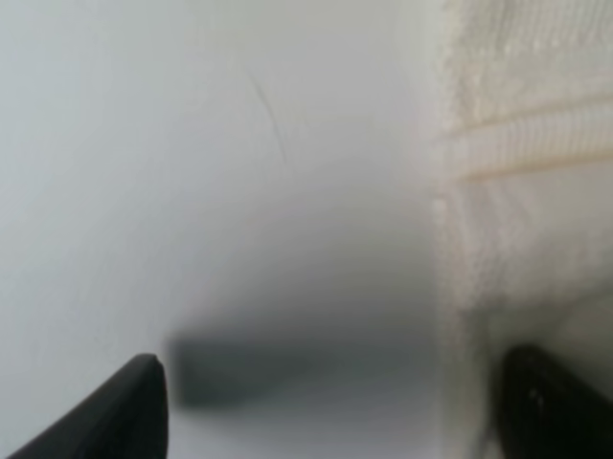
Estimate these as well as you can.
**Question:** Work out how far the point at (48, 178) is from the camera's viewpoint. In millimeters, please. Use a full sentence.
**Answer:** From where the picture was taken, the point at (48, 178) is about 117 mm away.

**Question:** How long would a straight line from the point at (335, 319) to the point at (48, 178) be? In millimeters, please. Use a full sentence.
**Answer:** The straight-line distance between the point at (335, 319) and the point at (48, 178) is 66 mm.

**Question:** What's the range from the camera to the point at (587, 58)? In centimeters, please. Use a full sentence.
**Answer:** The point at (587, 58) is at a depth of 10.3 cm.

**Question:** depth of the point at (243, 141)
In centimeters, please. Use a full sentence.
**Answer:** In camera coordinates, the point at (243, 141) has a depth of 11.3 cm.

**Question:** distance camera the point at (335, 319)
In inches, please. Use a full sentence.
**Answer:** The point at (335, 319) has a depth from the camera of 5.0 in.

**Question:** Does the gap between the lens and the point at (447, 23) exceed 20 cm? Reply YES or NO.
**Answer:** NO

